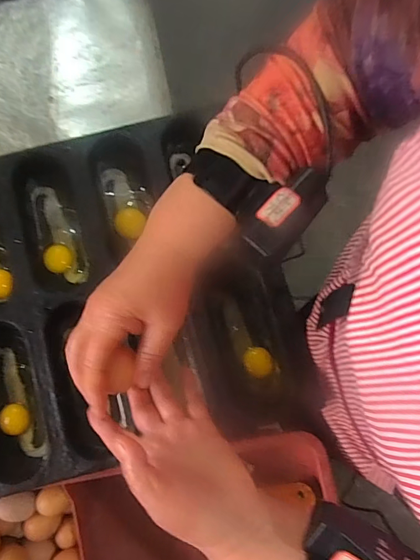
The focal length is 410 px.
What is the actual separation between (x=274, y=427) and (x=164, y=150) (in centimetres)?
38.0

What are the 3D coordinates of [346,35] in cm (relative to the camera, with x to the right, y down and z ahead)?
(8.5, -15.2, 29.8)

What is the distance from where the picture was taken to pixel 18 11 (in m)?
0.645

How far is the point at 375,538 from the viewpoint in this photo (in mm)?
231

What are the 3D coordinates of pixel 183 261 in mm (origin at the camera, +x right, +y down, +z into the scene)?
(-21, -9, 299)

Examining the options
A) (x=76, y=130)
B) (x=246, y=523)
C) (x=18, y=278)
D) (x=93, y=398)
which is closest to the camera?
(x=246, y=523)

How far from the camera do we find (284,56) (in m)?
0.317

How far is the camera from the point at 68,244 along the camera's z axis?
535mm

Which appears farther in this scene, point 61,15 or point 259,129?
point 61,15

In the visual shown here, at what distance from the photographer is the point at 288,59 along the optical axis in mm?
315

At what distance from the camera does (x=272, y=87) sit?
1.018 feet

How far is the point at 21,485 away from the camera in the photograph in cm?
40.1

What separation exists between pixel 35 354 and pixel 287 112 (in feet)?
1.164

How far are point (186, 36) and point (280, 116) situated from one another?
82.54 inches

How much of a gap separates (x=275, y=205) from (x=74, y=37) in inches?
19.73

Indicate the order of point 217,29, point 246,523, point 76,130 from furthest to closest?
point 217,29, point 76,130, point 246,523

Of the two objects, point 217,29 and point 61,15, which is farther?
point 217,29

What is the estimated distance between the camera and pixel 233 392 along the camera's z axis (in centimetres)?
47.8

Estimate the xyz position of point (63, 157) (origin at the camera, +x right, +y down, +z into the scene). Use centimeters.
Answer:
(-18.9, -14.7, 53.0)

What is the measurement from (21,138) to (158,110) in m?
0.194

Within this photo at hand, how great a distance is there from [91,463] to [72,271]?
241 millimetres

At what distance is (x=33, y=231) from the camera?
52.1cm
